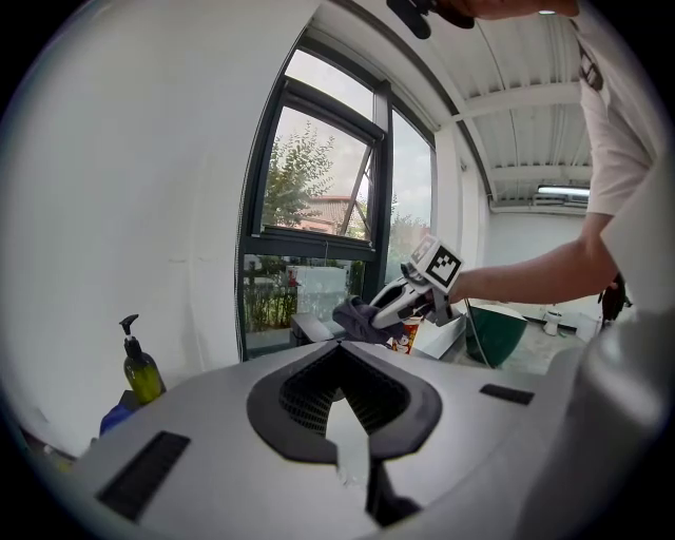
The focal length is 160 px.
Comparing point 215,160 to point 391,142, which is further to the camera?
point 391,142

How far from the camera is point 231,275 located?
32.2cm

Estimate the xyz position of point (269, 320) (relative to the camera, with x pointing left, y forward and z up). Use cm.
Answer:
(37.0, 79.3, -29.0)

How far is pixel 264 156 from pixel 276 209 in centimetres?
23.2

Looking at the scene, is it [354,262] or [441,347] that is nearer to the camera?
[354,262]

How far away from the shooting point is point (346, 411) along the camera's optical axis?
0.908 feet

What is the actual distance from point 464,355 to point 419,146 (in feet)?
8.200

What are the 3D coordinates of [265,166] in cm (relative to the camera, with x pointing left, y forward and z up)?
(29.3, 54.4, 40.4)

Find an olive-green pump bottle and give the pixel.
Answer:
[140, 369]

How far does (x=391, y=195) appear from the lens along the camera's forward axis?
924 mm

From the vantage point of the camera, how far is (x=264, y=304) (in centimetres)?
76.6

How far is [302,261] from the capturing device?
83.3cm

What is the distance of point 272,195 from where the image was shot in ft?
2.131

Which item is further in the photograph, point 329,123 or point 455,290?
point 329,123

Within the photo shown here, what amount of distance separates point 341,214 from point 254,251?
51.6 cm

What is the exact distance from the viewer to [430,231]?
1.672 metres

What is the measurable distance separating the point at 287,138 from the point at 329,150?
0.251m

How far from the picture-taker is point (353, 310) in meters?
0.274
